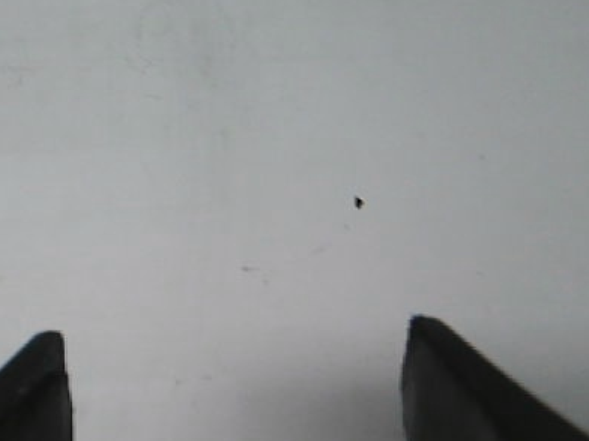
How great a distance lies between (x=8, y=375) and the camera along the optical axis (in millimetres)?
95

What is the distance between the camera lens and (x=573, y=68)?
1.194ft

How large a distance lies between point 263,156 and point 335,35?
0.071 meters

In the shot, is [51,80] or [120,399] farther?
[51,80]

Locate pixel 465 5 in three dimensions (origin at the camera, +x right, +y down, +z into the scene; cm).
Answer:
(8.3, -10.5, 36.5)

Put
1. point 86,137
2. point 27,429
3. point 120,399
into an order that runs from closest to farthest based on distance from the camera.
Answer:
point 27,429, point 120,399, point 86,137

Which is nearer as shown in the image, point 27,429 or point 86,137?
point 27,429

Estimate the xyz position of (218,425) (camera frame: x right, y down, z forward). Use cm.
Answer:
(-3.2, 8.5, 31.1)

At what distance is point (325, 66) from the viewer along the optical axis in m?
0.350

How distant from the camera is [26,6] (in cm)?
34.1

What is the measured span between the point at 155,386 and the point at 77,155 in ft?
0.355

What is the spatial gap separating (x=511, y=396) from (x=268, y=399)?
0.232 metres

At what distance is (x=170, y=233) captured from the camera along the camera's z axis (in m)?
0.325

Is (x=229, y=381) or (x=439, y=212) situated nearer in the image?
(x=229, y=381)

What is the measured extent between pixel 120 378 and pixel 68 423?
0.210 meters

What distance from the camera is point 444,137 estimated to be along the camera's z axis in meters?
0.349

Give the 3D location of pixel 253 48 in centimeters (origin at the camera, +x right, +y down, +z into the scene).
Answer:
(-2.0, -8.2, 34.8)

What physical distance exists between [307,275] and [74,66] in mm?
145

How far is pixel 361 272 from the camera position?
33.1 centimetres

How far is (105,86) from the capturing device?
0.337 metres

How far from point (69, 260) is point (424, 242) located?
157mm

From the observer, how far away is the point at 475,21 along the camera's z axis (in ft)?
1.194

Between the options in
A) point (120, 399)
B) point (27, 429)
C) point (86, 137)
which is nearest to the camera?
point (27, 429)
